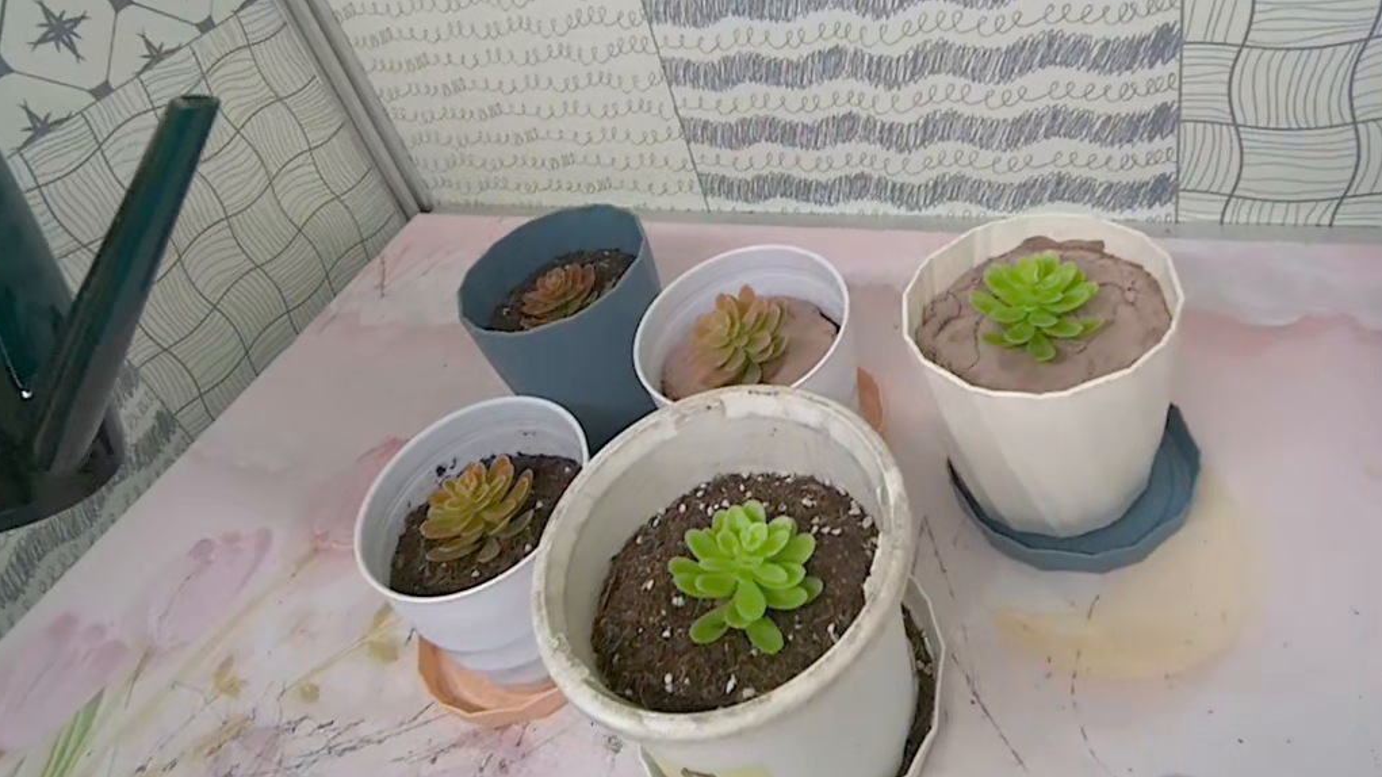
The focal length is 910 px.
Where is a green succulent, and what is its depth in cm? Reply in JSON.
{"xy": [746, 567], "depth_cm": 39.1}
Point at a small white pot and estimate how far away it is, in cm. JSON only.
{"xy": [773, 765], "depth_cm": 36.2}
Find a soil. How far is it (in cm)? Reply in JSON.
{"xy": [674, 676], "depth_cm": 38.6}
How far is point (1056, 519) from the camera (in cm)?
48.1
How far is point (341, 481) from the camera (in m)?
0.722
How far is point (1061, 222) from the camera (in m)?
0.512
